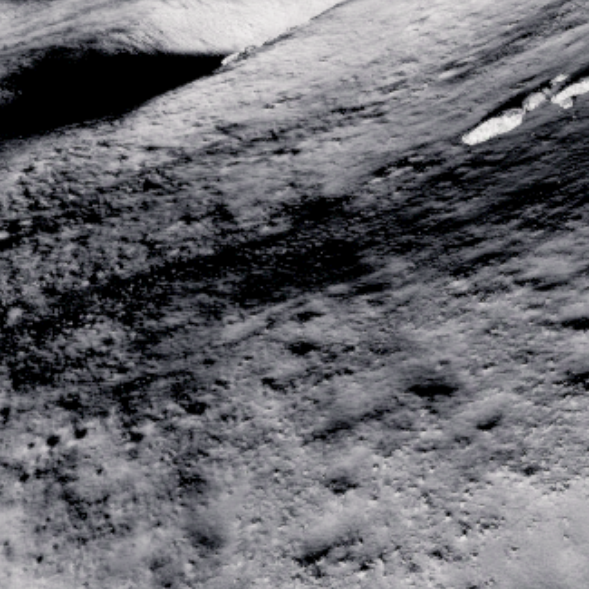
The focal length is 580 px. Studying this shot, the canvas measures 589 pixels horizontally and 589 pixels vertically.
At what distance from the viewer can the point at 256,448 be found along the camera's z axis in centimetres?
1054

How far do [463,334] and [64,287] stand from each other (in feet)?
68.0

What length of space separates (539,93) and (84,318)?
56.5ft

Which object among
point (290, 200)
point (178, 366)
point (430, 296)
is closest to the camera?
point (430, 296)

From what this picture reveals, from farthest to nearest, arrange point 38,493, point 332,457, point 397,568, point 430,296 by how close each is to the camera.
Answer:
point 38,493 → point 430,296 → point 332,457 → point 397,568

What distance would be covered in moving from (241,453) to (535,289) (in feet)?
19.2

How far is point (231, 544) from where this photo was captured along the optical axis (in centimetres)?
907

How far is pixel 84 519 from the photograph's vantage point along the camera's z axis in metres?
12.0

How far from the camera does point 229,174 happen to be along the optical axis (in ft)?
102

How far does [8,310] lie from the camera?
26464mm

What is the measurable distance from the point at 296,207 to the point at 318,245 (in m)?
5.11

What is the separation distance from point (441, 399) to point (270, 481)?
3.06 m

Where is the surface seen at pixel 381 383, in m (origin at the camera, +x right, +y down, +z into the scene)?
(1.51, 1.48, 9.76)

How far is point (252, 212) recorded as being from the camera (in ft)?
78.6

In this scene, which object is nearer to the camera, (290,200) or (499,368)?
(499,368)

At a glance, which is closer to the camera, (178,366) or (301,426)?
(301,426)

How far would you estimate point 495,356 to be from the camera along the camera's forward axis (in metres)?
8.47

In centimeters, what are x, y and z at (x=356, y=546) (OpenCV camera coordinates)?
(83, 316, 749)

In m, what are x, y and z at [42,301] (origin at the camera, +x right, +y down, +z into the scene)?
(-9.86, 0.18, 25.72)

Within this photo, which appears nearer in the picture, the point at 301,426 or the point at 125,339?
the point at 301,426

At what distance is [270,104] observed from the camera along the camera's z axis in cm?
3881

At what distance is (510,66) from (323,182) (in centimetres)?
907

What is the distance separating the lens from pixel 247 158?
32.2 metres
